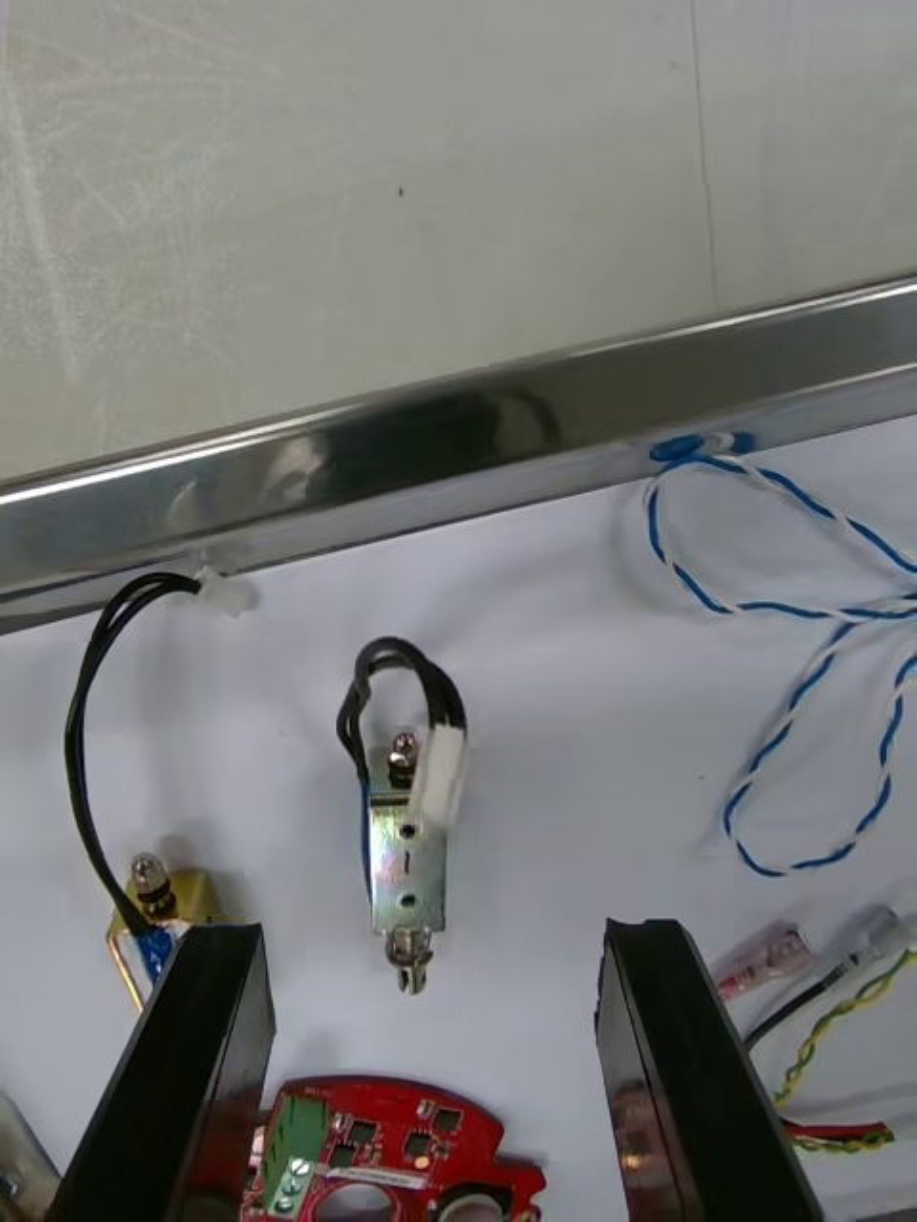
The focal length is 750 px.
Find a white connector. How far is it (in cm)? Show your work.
Position in the image: (438, 787)
Opposite edges: (429, 822), (453, 727)
Span in the image = √((453 - 429)² + (822 - 727)²) = 98 px
Actual span ≈ 1.7 cm
Depth = focal length · actual span / span in the image = 750 · 1.7 / 98 = 13.0 cm
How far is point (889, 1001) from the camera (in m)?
0.171
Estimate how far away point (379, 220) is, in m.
0.110
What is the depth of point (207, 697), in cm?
13.1
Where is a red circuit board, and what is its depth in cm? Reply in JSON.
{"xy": [425, 1152], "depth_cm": 17.1}
